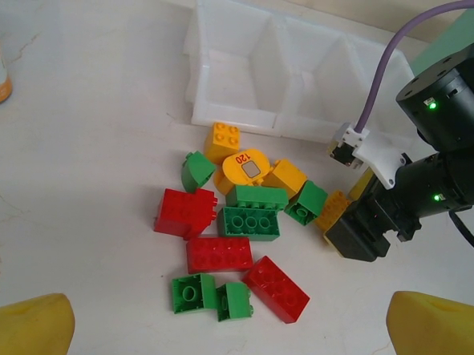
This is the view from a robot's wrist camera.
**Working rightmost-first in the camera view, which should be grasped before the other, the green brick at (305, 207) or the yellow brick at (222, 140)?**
The green brick.

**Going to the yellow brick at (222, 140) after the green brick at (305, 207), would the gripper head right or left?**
Left.

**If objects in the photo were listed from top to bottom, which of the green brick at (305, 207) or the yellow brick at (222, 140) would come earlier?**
The yellow brick.

